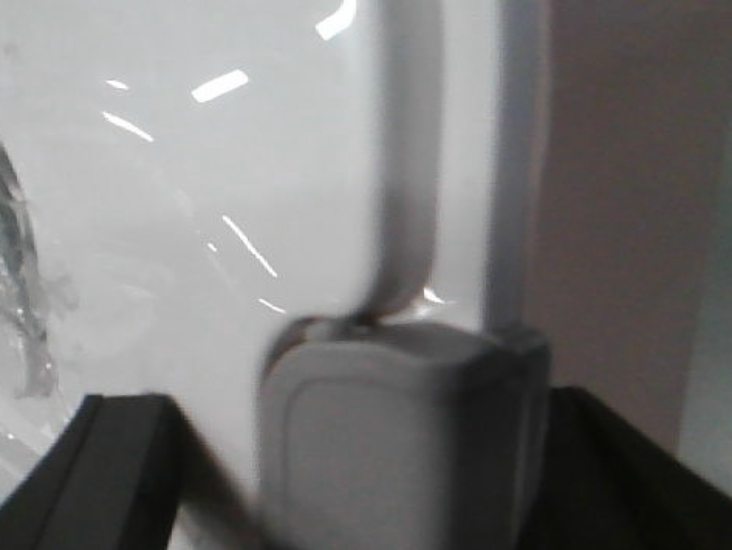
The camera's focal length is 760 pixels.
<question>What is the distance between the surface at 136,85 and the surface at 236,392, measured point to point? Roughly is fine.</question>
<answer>I get 0.04 m.</answer>
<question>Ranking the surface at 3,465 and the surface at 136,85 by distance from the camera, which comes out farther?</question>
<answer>It's the surface at 3,465.</answer>
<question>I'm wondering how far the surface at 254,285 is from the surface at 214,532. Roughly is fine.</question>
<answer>Close to 0.04 m.</answer>
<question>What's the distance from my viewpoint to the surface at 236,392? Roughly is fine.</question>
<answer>Roughly 0.10 m.</answer>
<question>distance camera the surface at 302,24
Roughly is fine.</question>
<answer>Roughly 0.08 m from the viewpoint.</answer>
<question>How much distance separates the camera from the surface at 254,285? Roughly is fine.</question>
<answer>That's 0.09 m.</answer>
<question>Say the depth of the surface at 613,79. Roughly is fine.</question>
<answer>It's 0.10 m away.</answer>
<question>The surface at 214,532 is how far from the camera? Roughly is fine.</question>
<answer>0.11 m, roughly.</answer>
